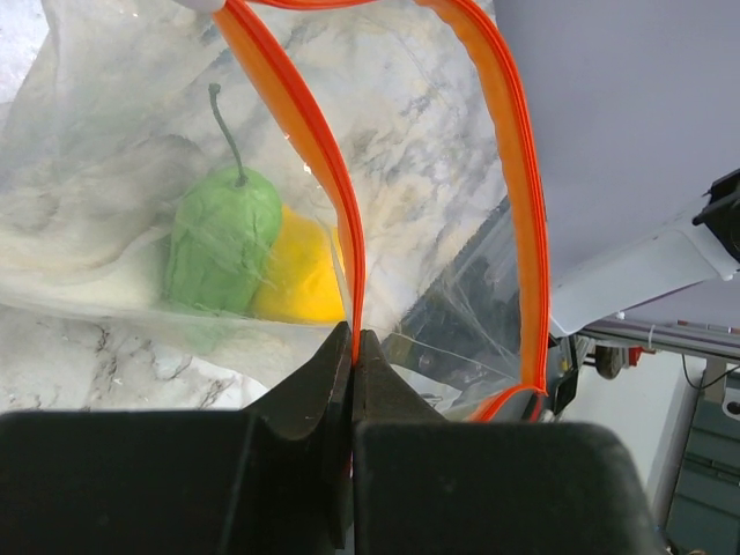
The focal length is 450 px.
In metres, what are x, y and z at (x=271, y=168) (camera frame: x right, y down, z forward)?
(-0.082, -0.092, 0.363)

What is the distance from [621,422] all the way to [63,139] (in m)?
2.685

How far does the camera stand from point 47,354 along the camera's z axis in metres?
0.273

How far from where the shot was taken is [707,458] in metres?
2.074

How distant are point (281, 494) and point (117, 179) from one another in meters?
0.295

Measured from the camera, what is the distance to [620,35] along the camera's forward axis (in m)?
0.572

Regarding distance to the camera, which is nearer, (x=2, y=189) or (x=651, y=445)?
(x=2, y=189)

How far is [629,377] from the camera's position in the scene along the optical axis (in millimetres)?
2394

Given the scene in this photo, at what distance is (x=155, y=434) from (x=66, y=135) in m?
0.300

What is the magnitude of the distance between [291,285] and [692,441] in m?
2.536

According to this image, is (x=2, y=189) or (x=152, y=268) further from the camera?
(x=152, y=268)

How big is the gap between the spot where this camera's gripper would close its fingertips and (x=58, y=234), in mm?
219

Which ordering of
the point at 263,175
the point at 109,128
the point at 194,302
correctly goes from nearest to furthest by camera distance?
the point at 109,128 < the point at 194,302 < the point at 263,175

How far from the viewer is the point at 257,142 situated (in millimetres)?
353

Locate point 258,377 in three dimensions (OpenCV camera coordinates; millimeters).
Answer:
(-98, 81, 388)

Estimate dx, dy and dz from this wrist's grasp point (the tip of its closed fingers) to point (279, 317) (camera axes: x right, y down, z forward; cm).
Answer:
(-5.5, 0.4, 14.6)

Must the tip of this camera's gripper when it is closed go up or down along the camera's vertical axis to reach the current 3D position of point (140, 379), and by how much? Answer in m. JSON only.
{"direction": "down", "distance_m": 0.050}

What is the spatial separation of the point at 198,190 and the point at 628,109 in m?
0.592

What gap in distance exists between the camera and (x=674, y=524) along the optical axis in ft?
6.679

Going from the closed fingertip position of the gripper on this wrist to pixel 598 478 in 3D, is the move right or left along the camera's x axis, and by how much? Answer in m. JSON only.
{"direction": "right", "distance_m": 0.022}

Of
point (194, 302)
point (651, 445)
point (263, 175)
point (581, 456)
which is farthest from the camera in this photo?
point (651, 445)

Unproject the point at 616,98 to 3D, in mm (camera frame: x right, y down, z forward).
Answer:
(338, -255, 621)

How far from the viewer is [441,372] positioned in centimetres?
58.5

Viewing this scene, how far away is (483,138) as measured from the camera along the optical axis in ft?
2.054

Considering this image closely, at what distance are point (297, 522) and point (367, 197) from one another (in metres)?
0.425

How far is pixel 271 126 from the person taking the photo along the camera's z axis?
0.360 metres

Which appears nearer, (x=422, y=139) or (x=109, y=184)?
(x=109, y=184)
